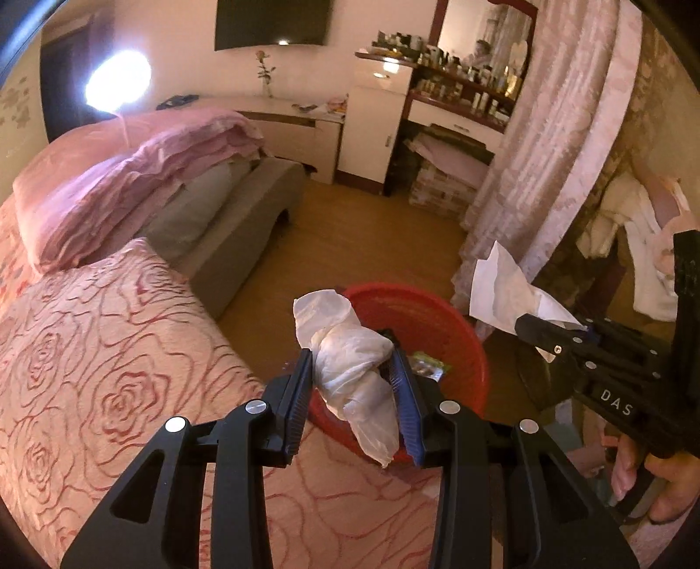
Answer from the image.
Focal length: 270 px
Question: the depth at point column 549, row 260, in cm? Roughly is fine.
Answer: roughly 54 centimetres

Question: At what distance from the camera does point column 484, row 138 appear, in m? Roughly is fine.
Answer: roughly 1.01 metres

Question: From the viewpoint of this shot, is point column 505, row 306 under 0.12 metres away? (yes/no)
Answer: no

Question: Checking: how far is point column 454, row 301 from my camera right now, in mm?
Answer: roughly 946 millimetres

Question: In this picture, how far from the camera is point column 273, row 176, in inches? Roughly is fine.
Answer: roughly 37 inches

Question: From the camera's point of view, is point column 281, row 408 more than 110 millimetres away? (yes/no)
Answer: no

